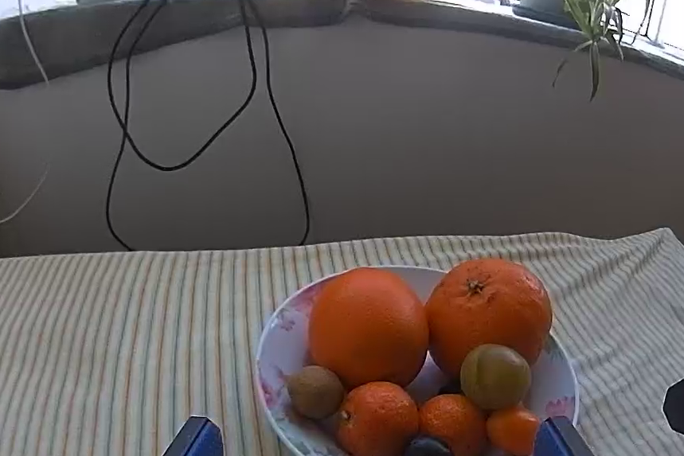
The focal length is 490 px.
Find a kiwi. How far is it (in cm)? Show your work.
Pixel: (315, 391)
Edge pixels: (300, 369), (329, 416)
Apparent size = √((329 - 300)² + (416 - 369)²) = 55 px
Real size ≈ 2.6 cm
Distance = focal length × real size / apparent size = 490 × 2.6 / 55 = 23.2 cm
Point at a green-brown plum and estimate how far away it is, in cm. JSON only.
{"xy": [495, 376], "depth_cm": 22.4}
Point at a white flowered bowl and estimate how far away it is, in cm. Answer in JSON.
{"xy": [277, 393], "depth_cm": 23.5}
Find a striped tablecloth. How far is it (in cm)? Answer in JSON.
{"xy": [68, 369], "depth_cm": 26.0}
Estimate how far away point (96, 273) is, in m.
0.333
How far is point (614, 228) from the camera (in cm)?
71.4
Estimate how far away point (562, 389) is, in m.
0.256
